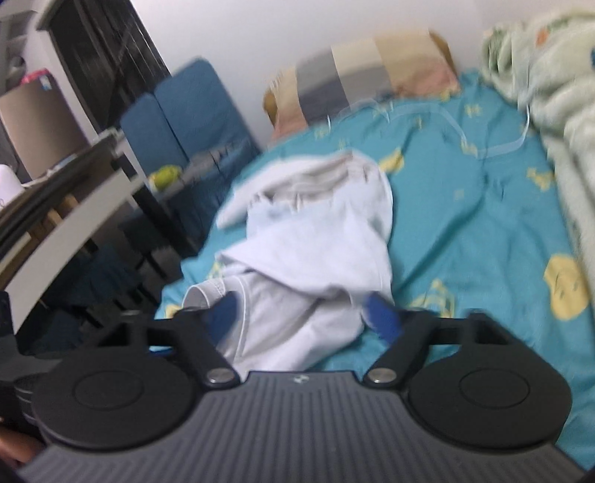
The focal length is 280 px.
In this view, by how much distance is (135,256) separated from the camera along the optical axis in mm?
1489

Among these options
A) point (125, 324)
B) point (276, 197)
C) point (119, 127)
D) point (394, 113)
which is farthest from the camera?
point (119, 127)

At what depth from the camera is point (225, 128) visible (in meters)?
1.315

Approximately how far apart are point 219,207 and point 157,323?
3.659 ft

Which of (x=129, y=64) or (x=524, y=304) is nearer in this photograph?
(x=524, y=304)

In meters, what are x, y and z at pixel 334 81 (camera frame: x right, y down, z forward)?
(0.115, -0.539, 0.890)

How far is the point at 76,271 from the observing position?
91.4 centimetres

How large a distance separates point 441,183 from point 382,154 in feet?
0.558

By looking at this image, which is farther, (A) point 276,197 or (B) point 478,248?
(A) point 276,197

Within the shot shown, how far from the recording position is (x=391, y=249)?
0.319 metres

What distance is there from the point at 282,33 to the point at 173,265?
1.387 metres

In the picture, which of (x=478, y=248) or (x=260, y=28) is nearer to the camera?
(x=478, y=248)

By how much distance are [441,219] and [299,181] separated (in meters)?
0.251

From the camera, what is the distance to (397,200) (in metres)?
0.394

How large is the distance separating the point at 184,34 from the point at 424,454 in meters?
1.609

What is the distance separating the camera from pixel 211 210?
45.28 inches

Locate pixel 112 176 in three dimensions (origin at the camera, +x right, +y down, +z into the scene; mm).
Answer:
(-592, -173, 706)

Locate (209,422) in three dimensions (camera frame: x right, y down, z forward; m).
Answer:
(-0.017, 0.036, 0.041)

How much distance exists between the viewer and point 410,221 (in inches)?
13.57

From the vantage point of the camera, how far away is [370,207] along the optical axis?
1.183ft

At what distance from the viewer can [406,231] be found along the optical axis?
0.332 meters

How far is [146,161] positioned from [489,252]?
1.670 m

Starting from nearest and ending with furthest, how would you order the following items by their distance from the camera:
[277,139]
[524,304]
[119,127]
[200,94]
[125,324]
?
1. [125,324]
2. [524,304]
3. [277,139]
4. [200,94]
5. [119,127]
